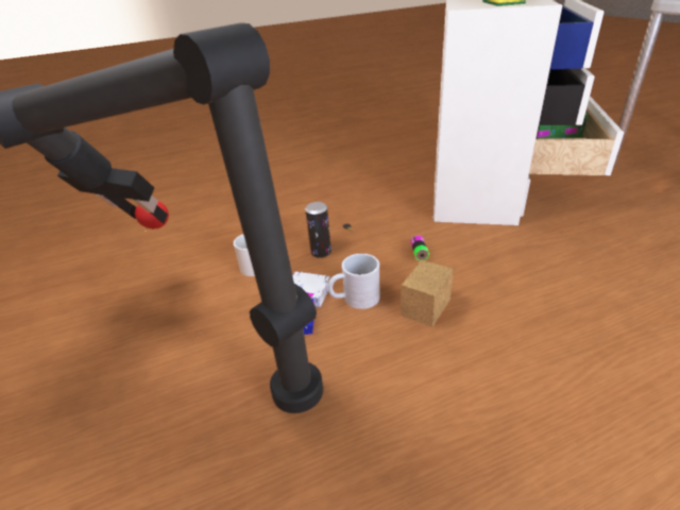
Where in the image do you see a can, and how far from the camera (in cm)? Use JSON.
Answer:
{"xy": [318, 230], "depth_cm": 102.6}

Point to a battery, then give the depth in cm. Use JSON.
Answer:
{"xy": [420, 248], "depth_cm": 103.0}

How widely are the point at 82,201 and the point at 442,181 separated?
3.802 feet

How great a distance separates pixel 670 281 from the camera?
3.037ft

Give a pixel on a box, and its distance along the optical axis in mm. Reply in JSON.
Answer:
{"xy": [426, 292], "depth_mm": 821}

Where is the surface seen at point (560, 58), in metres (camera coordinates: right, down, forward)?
(0.470, -0.418, 0.925)

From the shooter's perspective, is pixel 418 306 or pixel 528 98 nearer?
pixel 418 306

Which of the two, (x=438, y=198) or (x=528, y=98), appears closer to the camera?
(x=528, y=98)

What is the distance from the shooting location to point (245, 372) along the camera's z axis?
799mm

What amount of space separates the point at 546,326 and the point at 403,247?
0.384m

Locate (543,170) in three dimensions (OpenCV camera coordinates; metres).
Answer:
(0.501, -0.208, 1.069)

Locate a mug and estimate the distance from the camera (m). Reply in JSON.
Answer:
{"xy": [358, 286], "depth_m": 0.883}

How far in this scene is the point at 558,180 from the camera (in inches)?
52.57

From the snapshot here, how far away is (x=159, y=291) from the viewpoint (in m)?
1.012

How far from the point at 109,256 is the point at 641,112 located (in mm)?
2027

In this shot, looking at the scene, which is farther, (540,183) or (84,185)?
(540,183)

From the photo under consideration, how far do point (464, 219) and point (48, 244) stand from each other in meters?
1.156

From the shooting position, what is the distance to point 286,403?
2.306ft

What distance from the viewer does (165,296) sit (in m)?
0.995

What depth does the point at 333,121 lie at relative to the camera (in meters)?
1.930

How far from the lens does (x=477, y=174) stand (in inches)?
42.73
